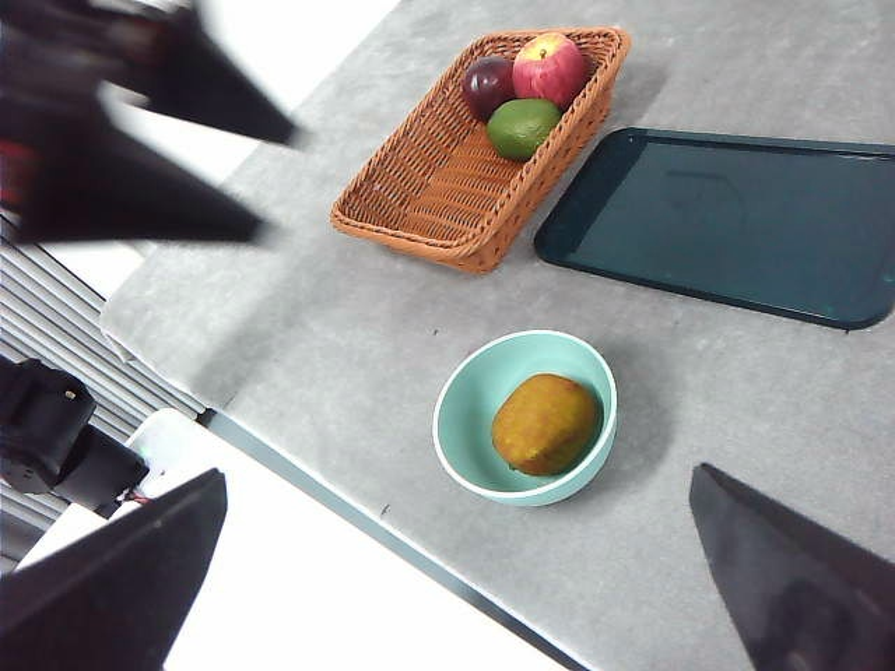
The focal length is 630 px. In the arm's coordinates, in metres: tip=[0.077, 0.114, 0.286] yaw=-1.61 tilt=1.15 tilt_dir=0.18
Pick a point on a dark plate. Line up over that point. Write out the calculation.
Dark plate: at (727, 224)
Going straight down, the gripper lands: below the picture
Gap right in the picture ≈ 0.104 m
Gap up in the picture ≈ 0.325 m
Picture right, in the arm's axes = (cos(yaw), sin(yaw)) = (cos(-1.61), sin(-1.61)) = (-0.039, -0.999)
Picture up, in the arm's axes = (-sin(yaw), cos(yaw)) = (0.999, -0.039)
Move = gap right · picture right + gap up · picture up = 0.104 · (-0.039, -0.999) + 0.325 · (0.999, -0.039) = (0.321, -0.117) m
Target = tip + move = (0.077, 0.114) + (0.321, -0.117) = (0.398, -0.003) m
Length of the move = √(0.321² + (-0.117)²) = 0.342 m
Lined up to begin with (within 0.02 m)? 0.342 ≥ 0.02, so no
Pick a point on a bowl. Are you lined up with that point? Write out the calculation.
Bowl: at (462, 445)
Going straight down, the gripper lands: below the picture
Gap right in the picture ≈ -0.103 m
Gap up in the picture ≈ 0.164 m
Picture right, in the arm's axes = (cos(yaw), sin(yaw)) = (cos(-1.61), sin(-1.61)) = (-0.039, -0.999)
Picture up, in the arm's axes = (-sin(yaw), cos(yaw)) = (0.999, -0.039)
Move = gap right · picture right + gap up · picture up = -0.103 · (-0.039, -0.999) + 0.164 · (0.999, -0.039) = (0.168, 0.097) m
Target = tip + move = (0.077, 0.114) + (0.168, 0.097) = (0.245, 0.211) m
Length of the move = √(0.168² + 0.097²) = 0.194 m
Lined up (within 0.02 m)? 0.194 ≥ 0.02, so no
